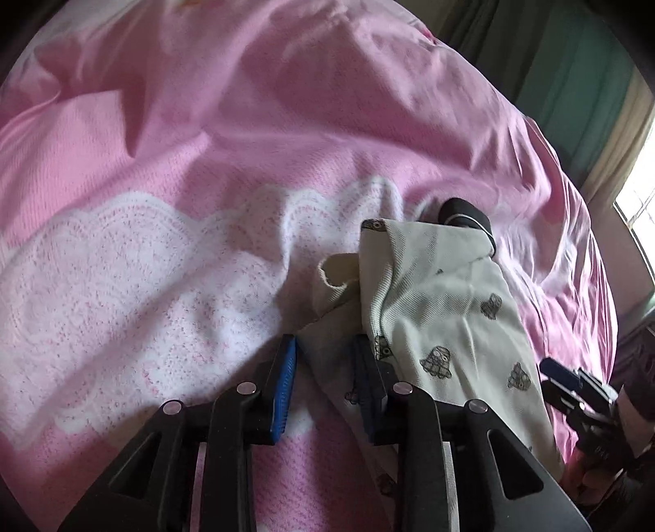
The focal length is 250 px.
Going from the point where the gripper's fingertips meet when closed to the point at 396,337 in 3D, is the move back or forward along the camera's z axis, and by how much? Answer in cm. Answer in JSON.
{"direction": "back", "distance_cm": 2.3}

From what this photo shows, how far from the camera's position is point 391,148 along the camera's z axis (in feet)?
0.61

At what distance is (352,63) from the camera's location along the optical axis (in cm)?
14.8

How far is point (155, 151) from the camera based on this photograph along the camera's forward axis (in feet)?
0.46

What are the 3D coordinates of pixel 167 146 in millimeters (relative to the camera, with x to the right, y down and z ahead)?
(-120, -100, 146)

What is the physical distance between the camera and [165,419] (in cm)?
5.9

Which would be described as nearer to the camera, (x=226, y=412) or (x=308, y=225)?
(x=226, y=412)

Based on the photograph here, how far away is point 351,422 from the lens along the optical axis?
0.10m

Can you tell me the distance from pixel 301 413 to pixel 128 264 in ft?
0.37

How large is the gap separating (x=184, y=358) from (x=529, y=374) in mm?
202

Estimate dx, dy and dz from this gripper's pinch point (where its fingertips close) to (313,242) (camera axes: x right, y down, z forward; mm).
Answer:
(-6, -55, 10)

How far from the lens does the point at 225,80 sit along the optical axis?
0.464 ft

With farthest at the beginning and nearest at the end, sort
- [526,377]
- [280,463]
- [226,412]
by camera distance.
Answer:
[526,377]
[280,463]
[226,412]

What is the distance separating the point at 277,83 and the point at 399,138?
0.12 meters

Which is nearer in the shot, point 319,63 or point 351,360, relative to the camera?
point 351,360

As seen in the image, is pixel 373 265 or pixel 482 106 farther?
pixel 482 106

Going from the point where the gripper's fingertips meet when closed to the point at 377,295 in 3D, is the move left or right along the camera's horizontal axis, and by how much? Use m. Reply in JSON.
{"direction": "right", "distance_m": 0.024}

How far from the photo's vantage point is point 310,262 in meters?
0.13

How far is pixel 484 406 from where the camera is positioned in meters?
0.06

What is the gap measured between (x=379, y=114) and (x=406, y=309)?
0.17 metres

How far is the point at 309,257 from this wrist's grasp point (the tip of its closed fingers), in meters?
0.05

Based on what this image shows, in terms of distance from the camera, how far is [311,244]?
140 millimetres

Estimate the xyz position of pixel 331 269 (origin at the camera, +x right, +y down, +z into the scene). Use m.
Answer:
(0.004, -0.004, 0.119)

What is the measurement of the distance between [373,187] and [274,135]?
0.289 feet

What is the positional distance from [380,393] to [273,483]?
6.4cm

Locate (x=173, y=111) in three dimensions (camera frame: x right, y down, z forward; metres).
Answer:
(-0.119, -0.132, 0.140)

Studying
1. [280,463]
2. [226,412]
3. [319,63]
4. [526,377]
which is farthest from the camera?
[319,63]
